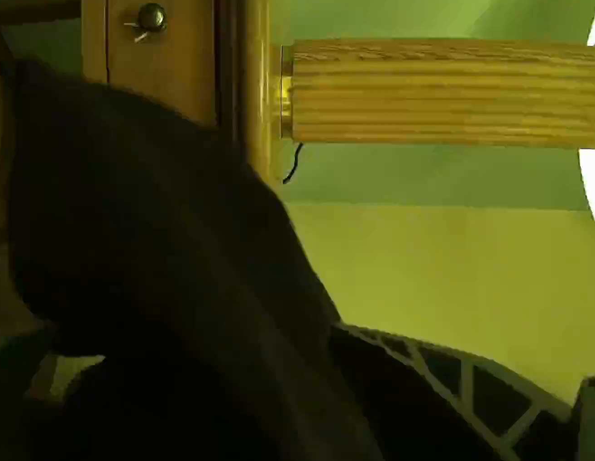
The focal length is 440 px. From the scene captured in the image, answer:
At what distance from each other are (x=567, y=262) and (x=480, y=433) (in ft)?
4.882

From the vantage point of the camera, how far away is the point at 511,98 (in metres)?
0.470

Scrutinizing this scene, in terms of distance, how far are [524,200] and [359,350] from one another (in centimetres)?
145.0

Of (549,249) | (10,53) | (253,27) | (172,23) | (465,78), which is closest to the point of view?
(253,27)

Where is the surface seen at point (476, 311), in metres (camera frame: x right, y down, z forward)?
(0.489, 0.219, 1.268)

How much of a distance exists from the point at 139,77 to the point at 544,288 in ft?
4.378

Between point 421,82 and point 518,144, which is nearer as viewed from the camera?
point 421,82

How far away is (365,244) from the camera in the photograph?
1.354m

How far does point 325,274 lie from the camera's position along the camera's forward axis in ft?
4.264

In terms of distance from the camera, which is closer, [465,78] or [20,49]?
[465,78]

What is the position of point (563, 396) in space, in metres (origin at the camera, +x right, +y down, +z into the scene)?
(0.695, 0.424, 1.163)

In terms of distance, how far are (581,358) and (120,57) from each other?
4.501ft

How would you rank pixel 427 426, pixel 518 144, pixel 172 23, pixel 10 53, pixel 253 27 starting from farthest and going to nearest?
pixel 10 53, pixel 518 144, pixel 172 23, pixel 253 27, pixel 427 426

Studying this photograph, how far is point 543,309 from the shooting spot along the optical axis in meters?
1.279

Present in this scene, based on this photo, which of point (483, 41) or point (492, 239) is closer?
point (483, 41)

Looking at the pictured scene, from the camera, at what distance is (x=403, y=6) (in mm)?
794

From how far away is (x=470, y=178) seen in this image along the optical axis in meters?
1.292

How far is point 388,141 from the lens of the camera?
20.36 inches

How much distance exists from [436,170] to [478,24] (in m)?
0.489

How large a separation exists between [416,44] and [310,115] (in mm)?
135

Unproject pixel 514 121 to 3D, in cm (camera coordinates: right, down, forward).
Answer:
(23.1, -11.3, 48.5)

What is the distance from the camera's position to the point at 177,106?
0.932ft

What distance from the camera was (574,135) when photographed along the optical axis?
49.5 cm
